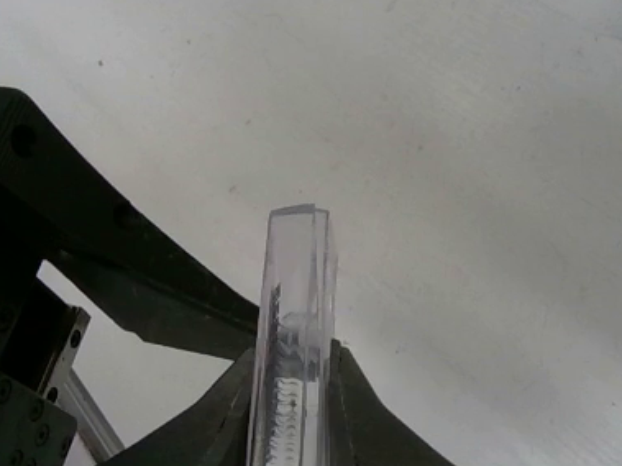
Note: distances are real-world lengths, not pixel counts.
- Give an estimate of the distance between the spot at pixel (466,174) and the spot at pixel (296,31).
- Approximately 15.9 cm.
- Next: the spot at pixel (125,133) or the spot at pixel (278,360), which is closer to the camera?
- The spot at pixel (278,360).
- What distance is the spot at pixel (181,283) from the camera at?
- Approximately 17.4 cm.
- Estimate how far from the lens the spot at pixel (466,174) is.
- Approximately 33.5 cm.
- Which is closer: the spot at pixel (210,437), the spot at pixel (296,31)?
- The spot at pixel (210,437).
